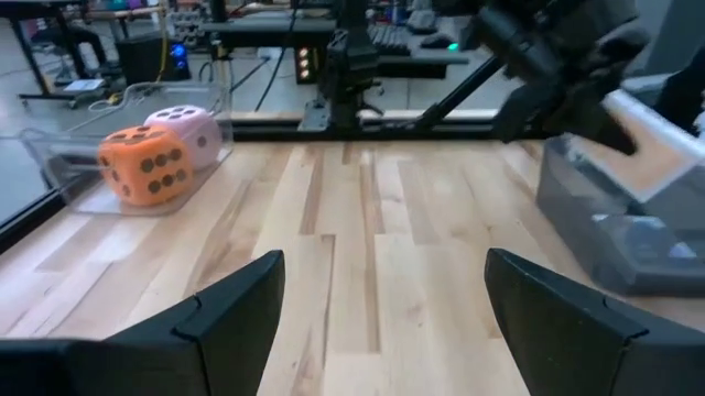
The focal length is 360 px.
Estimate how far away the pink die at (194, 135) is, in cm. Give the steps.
Actual size ≈ 10.1 cm
Edge pixels: (165, 109), (217, 155)
Size in pixels = √((217 − 165)² + (155 − 109)²) = 69 px
Distance = focal length × actual size ÷ size in pixels = 360 × 10.1 ÷ 69 = 52.7 cm
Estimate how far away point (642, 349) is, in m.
0.06
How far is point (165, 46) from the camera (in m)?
4.07
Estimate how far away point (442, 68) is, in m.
1.01
